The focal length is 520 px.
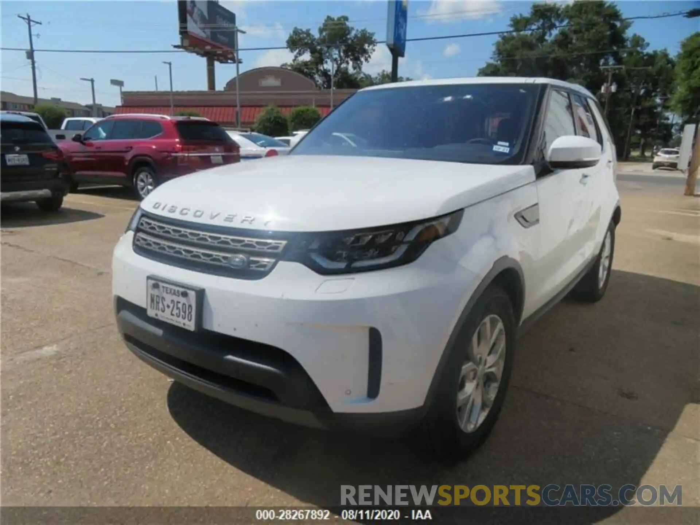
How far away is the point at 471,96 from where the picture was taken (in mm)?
3232

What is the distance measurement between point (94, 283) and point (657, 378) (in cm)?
460

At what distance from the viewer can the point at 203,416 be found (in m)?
2.71

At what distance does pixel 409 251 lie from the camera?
1.95 m

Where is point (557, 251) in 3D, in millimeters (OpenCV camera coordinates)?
(1246, -69, 3141)

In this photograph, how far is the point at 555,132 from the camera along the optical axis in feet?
10.6

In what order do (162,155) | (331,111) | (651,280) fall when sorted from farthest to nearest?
(162,155)
(651,280)
(331,111)

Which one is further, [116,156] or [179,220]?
[116,156]

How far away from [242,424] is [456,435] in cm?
110

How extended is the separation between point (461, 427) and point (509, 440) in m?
0.47

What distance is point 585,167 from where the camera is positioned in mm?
2906

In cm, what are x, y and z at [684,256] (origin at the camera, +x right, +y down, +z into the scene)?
(445, -8, 698)

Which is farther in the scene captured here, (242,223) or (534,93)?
(534,93)

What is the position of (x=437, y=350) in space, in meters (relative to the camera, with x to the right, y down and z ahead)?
(0.33, 0.33, 1.97)

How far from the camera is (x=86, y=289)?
182 inches

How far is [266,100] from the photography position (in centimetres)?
4756

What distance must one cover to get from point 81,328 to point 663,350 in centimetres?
420

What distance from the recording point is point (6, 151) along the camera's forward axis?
736 cm

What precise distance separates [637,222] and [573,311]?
669 centimetres

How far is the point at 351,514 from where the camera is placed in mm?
2100

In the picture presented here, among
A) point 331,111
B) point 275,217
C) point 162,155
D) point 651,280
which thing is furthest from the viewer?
point 162,155

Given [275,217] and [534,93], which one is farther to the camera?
[534,93]

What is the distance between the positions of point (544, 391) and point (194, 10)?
57266mm
